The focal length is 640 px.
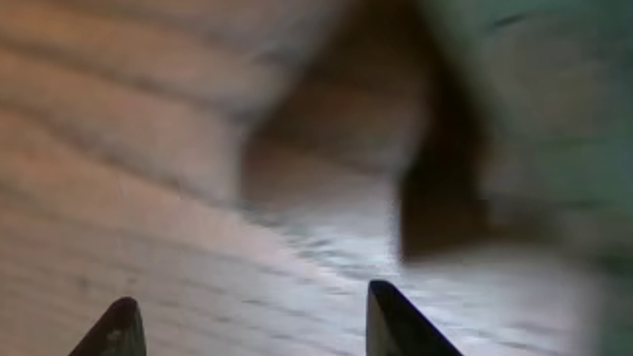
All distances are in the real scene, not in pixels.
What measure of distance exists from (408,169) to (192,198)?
0.039 meters

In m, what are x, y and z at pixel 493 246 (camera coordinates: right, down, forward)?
(0.026, 0.010, 0.102)

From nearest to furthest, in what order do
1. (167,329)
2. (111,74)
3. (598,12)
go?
(598,12)
(111,74)
(167,329)

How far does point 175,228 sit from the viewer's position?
12.0cm

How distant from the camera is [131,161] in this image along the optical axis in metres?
0.116

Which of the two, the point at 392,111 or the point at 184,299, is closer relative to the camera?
the point at 392,111

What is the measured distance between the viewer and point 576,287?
0.101 meters

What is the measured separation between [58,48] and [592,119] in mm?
87

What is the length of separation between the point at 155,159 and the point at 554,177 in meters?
0.065

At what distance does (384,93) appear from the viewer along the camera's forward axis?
96mm

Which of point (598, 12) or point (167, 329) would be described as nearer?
point (598, 12)

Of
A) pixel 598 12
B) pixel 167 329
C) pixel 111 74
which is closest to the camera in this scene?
pixel 598 12

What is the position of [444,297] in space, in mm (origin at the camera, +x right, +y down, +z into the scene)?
(20, 19, 108)

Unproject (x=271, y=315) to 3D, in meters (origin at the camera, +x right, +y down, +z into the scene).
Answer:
(-0.009, 0.025, 0.121)

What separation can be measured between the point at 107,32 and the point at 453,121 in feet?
0.193

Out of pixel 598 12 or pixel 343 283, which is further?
pixel 343 283

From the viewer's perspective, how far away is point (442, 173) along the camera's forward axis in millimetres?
99

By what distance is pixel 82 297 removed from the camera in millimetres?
136

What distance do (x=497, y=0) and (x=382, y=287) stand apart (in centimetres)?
4.2

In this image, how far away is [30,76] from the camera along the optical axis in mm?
115

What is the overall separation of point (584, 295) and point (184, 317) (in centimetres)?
7.2

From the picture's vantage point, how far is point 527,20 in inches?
3.38

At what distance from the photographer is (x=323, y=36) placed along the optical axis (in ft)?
0.311
